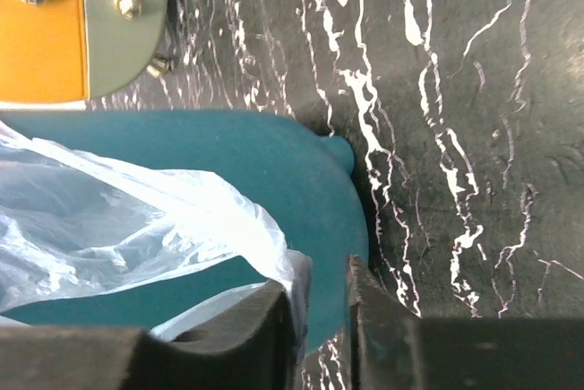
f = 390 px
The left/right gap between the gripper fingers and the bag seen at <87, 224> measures 10.4 centimetres to the left.
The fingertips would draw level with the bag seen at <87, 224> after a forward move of 2.6 centimetres.
